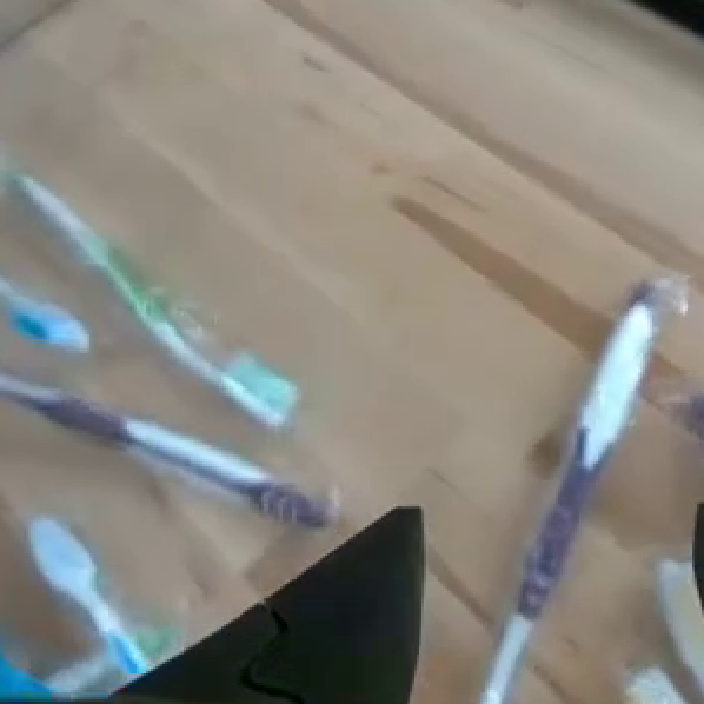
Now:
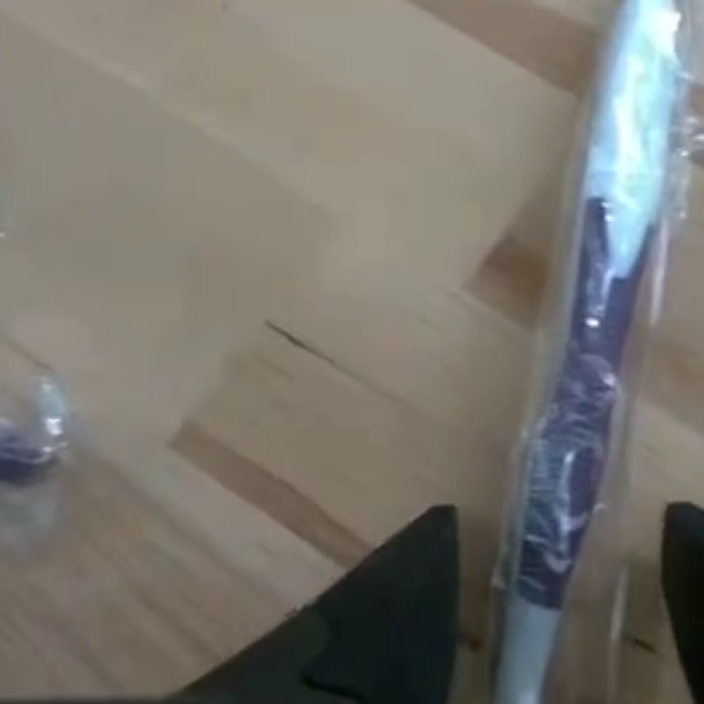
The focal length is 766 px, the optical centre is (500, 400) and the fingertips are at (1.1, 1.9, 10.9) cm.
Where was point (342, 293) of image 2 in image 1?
[463, 455]
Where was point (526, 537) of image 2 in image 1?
[523, 587]
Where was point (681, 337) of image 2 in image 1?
[619, 491]
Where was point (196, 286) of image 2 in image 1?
[400, 445]
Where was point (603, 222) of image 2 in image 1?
[584, 441]
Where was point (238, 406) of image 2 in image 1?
[412, 503]
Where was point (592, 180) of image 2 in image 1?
[583, 417]
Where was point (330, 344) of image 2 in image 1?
[456, 481]
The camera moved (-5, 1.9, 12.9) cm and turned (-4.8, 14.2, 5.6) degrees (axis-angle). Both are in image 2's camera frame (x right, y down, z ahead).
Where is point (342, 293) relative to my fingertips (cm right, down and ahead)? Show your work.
In image 1: (463, 455)
Lens distortion: small
Corrected for the turn = (463, 455) rotated by (4.8, -14.2, -5.6) degrees = (270, 405)
Parallax in y = 405 - 293 = 112 px
Pixels from centre = 405 - 400 = 5 px
Depth = (focal length × move down - pixels from centre × move ahead) / parallax = (766 × 1.9 - 5 × 12.9) / 112 = (1455.4 - 64.5) / 112 = 1390.9 / 112 = 12.4 cm
Right of the camera = (x - centre x) × depth / focal length = (342 - 500) × 12.4 / 766 = -2.6 cm
Down from the camera = (y - centre y) × depth / focal length = (293 - 400) × 12.4 / 766 = -1.7 cm
From the fingertips = (right, down, depth) - fingertips = (-2.6, -1.7, 12.4) - (1.1, 1.9, 10.9) = (-3.7, -3.6, 1.5) cm
Would the fingertips close on that exact spot? no
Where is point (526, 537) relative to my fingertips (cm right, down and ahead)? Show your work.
In image 1: (523, 587)
Lens distortion: small
Corrected for the turn = (523, 587) rotated by (4.8, -14.2, -5.6) degrees = (347, 529)
Parallax in x = 347 - 526 = -179 px
Pixels from centre = 347 - 500 = -153 px
Depth = (focal length × move right - pixels from centre × move ahead) / parallax = (766 × (-5) - (-153) × 12.9) / (-179) = (-3830 - (-1973.7)) / (-179) = -1856.3 / (-179) = 10.4 cm
Right of the camera = (x - centre x) × depth / focal length = (526 - 500) × 10.4 / 766 = 0.4 cm
Down from the camera = (y - centre y) × depth / focal length = (537 - 400) × 10.4 / 766 = 1.9 cm
From the fingertips = (right, down, depth) - fingertips = (0.4, 1.9, 10.4) - (1.1, 1.9, 10.9) = (-0.7, 0.0, -0.5) cm
Would the fingertips close on that exact spot? yes
